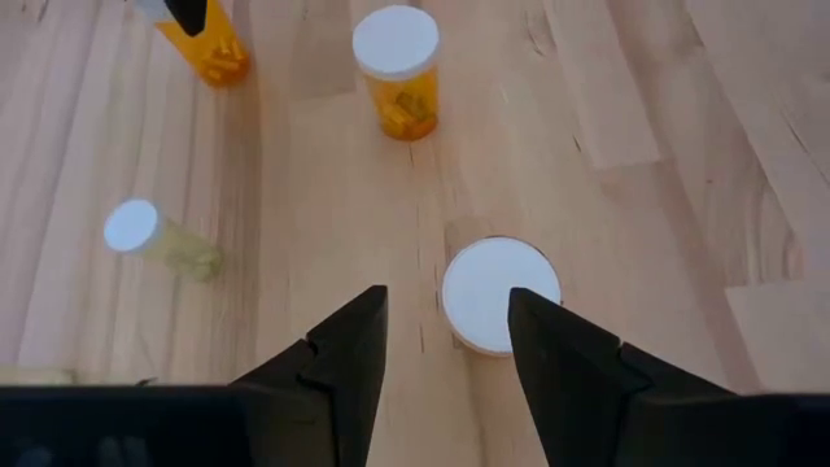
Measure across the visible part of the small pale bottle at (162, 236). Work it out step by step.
Real span ≈ 6.3 cm
Endpoints: (109, 218), (220, 257)
Apparent span = sqrt((220 - 109)^2 + (257 - 218)^2) = 118 px
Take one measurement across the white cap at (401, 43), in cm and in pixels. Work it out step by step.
Real span ≈ 4.3 cm
Endpoints: (353, 43), (437, 43)
Apparent span = 437 - 353 = 84 px
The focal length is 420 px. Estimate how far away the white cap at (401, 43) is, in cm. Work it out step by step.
Distance = focal length * real span / apparent span = 420 * 4.3 / 84 = 21.5 cm
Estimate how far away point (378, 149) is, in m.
0.268
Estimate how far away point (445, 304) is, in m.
0.163
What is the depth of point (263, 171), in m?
0.270
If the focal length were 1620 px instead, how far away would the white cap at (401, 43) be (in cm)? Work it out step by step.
Distance = focal length * real span / apparent span = 1620 * 4.3 / 84 = 82.9 cm
